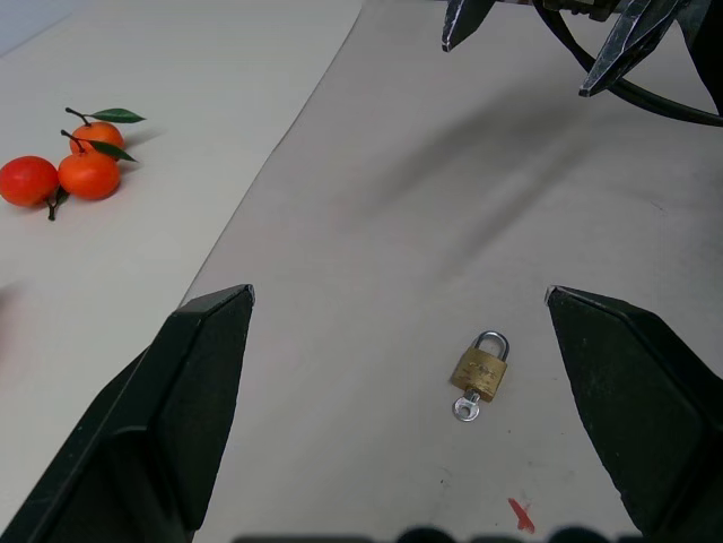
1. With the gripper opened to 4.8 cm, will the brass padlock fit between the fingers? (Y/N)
Y.
